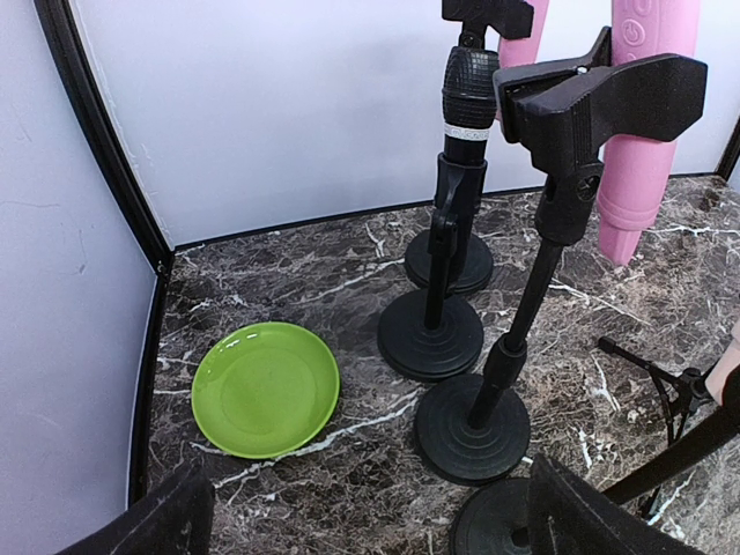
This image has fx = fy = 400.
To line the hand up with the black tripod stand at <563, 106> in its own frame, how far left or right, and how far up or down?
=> Right 5.7 centimetres / up 9.3 centimetres
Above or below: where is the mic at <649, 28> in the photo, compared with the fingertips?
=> Above
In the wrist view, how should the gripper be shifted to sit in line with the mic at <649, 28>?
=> Right 9.2 centimetres / up 12.6 centimetres
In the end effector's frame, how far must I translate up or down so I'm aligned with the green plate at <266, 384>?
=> Down 16.5 centimetres
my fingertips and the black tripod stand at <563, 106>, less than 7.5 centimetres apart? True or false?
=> False
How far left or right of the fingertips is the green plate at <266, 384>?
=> Left 9.8 centimetres
